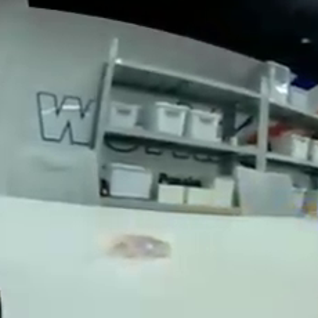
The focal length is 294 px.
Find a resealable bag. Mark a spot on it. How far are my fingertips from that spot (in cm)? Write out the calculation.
Where the fingertips would meet: pixel (159, 277), depth ≈ 12.4 cm
Resealable bag: pixel (138, 246), depth ≈ 46.9 cm
Forward = object depth − fingertip depth = 46.9 − 12.4 = 34.5 cm
Right of the fingertips ≈ -4.1 cm
Down from the fingertips ≈ 8.6 cm
Total distance = √(forward² + right² + down²) = √(34.5² + (-4.1)² + 8.6²) = 35.8 cm
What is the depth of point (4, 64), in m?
2.343
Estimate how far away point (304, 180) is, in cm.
351.0
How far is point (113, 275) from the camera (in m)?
0.318
